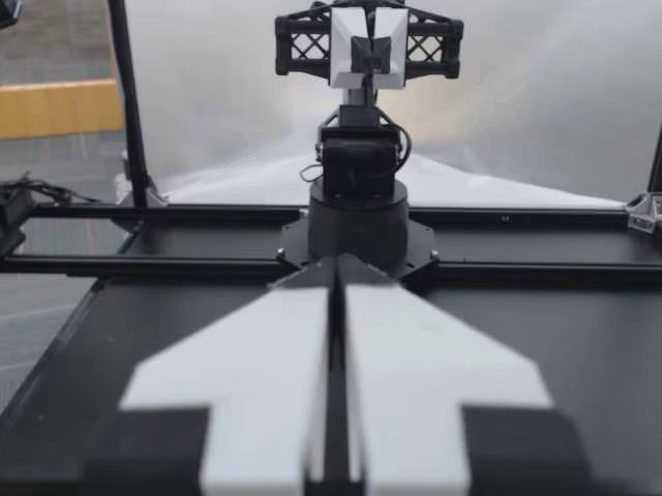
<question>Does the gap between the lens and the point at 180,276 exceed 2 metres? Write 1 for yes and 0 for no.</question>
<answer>0</answer>
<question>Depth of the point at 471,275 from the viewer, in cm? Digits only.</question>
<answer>72.6</answer>
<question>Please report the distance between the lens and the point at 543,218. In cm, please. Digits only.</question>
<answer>84.7</answer>
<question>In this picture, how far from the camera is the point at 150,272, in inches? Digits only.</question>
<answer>29.2</answer>
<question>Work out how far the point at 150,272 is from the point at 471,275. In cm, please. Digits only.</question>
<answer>35.8</answer>
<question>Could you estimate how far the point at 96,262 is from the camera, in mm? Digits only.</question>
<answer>738</answer>
